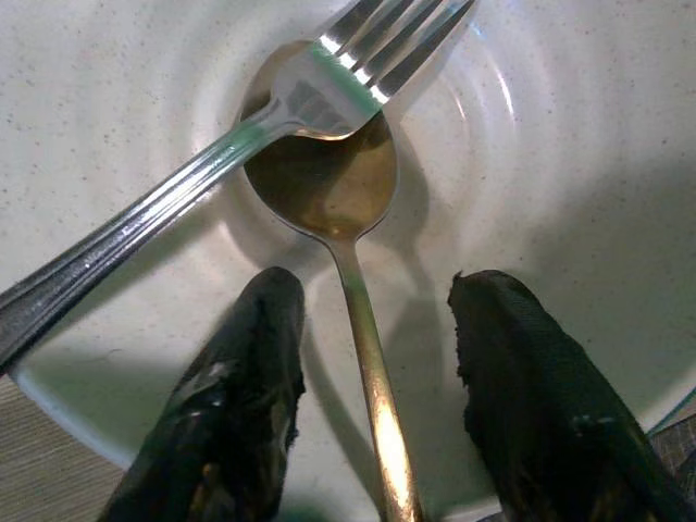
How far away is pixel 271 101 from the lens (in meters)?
0.11

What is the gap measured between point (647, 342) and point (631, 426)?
56 millimetres

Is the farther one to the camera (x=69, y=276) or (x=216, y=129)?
(x=216, y=129)

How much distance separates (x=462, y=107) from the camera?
0.14m

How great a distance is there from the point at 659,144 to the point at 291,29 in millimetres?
109

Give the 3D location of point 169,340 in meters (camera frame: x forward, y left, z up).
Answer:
(0.106, 0.044, -0.020)

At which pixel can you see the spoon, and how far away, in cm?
(331, 190), 11.7 cm

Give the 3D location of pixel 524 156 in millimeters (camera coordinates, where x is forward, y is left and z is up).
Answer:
(136, -54, 31)

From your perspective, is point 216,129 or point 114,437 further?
point 216,129

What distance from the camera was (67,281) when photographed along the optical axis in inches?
3.48

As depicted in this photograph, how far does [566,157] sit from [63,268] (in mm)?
134

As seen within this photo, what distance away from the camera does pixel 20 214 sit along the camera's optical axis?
3.82 inches

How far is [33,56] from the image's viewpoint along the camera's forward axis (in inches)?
4.12

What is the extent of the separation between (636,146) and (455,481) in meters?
0.10

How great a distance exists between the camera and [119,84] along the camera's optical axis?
0.380 feet

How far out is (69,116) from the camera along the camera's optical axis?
10.9 centimetres

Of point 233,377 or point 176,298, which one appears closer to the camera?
point 233,377

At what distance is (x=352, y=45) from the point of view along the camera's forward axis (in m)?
0.12
